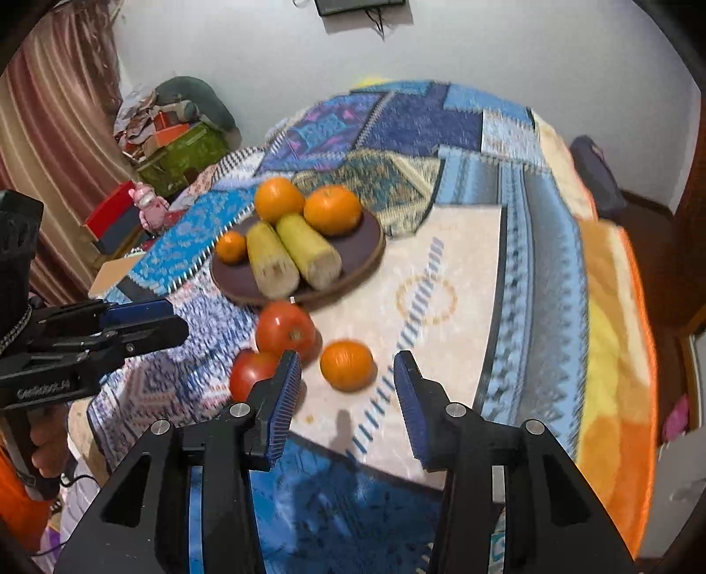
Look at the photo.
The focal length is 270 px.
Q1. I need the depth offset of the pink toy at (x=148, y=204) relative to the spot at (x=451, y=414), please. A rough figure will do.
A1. 73 cm.

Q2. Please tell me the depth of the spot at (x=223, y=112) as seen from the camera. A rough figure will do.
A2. 124 cm.

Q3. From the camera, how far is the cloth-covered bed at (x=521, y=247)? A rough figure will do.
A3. 21 cm.

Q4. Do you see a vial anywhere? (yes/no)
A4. No.

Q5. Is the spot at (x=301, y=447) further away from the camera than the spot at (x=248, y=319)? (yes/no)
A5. No.

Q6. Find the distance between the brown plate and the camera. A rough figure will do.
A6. 27 cm.

